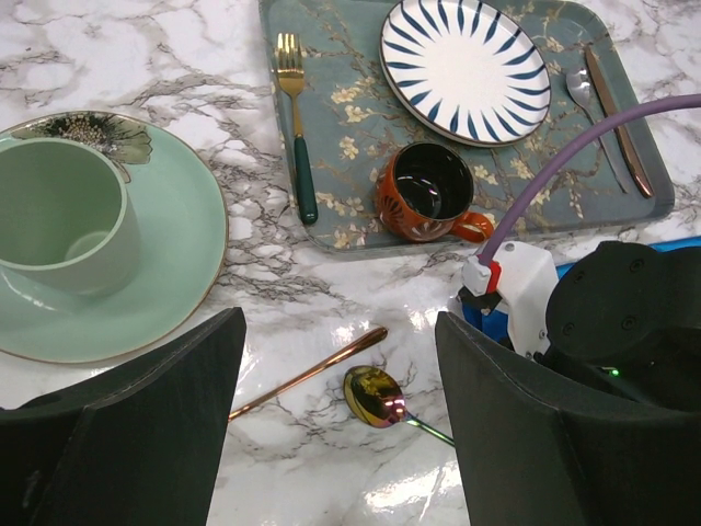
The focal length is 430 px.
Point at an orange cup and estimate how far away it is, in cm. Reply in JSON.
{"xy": [424, 185], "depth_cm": 39.7}
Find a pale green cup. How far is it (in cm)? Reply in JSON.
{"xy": [69, 229], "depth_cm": 30.6}
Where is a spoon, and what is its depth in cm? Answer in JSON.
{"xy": [374, 395], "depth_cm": 31.7}
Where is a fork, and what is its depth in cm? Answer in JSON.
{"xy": [290, 71], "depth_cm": 41.3}
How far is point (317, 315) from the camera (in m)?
0.362
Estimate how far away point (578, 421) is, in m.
0.056
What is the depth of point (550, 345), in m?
0.265
